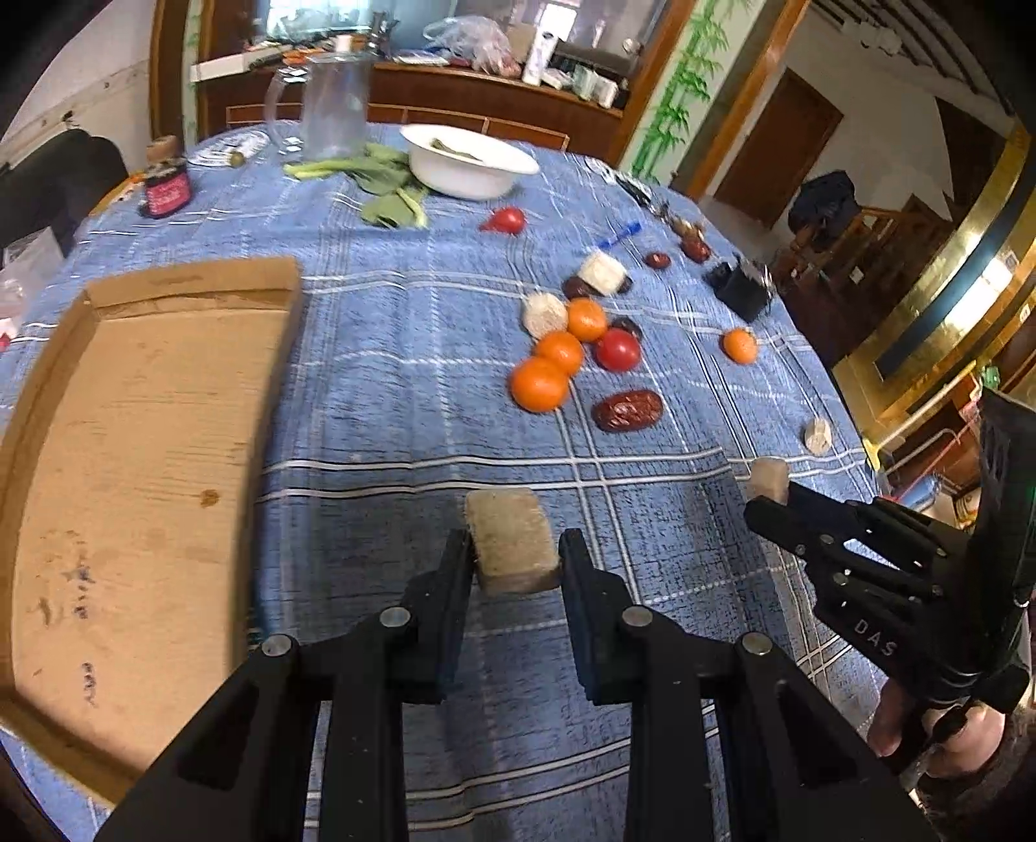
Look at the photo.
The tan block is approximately 0.022 metres in width.
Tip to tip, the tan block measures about 0.031 metres.
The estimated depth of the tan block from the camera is 0.105 metres.
